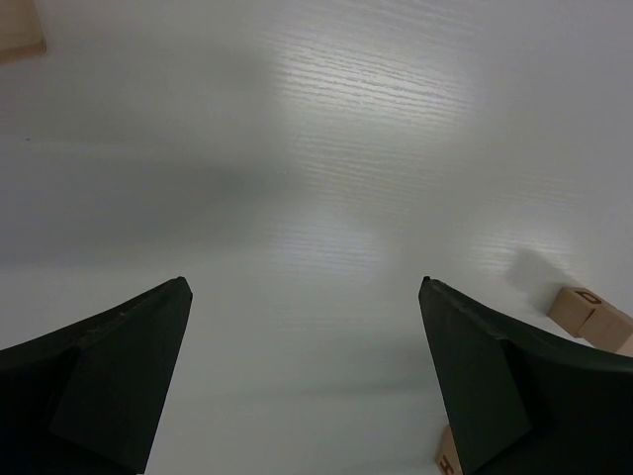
If you counted objects on each side of the photo's vertical midline, which side's count, right or left, would include the tan box at (447, 460)?
right
If someone accidentally deleted half the image and the part of the tan box at (447, 460) vanished, which half went, left or right?
right
